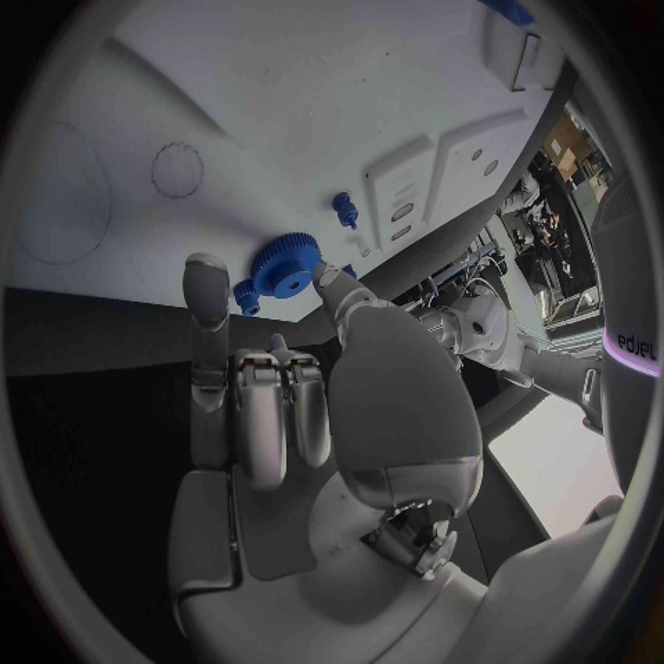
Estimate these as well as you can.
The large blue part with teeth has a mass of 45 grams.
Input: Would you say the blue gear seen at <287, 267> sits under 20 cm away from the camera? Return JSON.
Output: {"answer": true}
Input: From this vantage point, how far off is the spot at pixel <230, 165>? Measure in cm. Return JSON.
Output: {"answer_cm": 6.5}
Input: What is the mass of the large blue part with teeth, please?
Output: 45 grams
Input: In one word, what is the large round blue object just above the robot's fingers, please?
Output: Gear
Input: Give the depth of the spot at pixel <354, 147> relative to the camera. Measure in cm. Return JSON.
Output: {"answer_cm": 8.6}
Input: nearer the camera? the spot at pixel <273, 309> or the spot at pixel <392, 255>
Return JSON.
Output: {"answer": "spot at pixel <273, 309>"}
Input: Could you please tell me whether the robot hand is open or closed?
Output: Partly open
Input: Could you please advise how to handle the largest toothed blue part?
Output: Grip gently by its rim
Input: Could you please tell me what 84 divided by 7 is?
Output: 12
